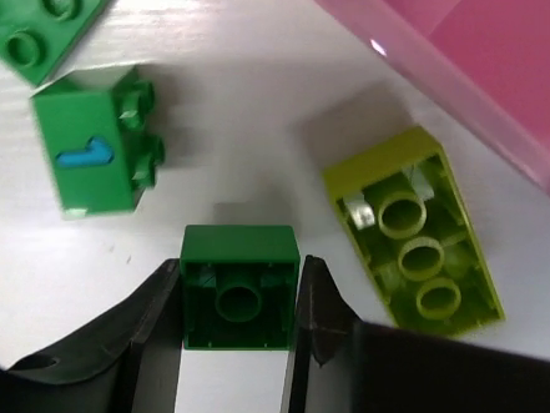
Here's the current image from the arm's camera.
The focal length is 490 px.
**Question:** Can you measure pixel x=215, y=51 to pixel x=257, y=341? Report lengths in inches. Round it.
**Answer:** Approximately 3 in.

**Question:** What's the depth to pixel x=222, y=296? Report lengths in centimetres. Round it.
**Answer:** Maybe 13 cm.

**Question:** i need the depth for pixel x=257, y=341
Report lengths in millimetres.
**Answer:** I'd say 135 mm.

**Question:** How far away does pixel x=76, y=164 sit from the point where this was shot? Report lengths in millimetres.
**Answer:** Somewhere near 115 mm.

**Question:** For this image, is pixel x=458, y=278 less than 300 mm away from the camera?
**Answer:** yes

